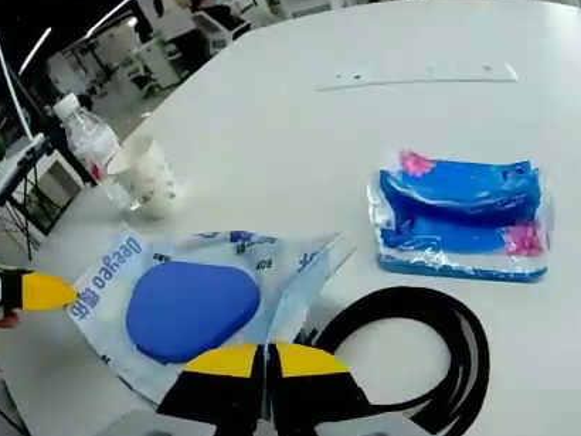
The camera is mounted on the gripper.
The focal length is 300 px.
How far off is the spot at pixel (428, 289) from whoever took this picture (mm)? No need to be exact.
~168 millimetres.

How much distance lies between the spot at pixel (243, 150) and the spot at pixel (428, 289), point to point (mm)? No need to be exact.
~276 millimetres.

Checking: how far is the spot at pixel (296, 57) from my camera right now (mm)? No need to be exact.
~547 millimetres.

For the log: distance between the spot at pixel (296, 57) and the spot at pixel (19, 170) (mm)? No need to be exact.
~577 millimetres.

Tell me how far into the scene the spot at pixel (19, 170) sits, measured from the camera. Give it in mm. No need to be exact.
~351 millimetres.

